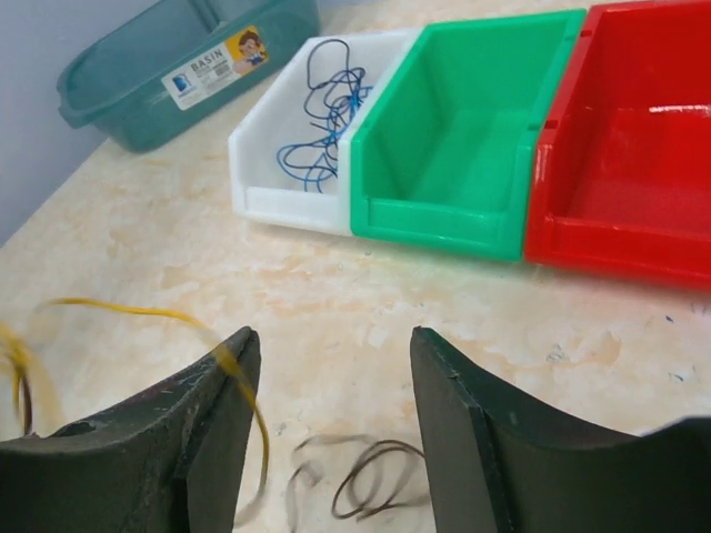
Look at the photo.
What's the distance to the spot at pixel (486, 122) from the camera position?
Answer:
409 mm.
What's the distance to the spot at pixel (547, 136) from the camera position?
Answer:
263 mm.
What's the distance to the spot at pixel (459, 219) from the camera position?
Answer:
300 mm.
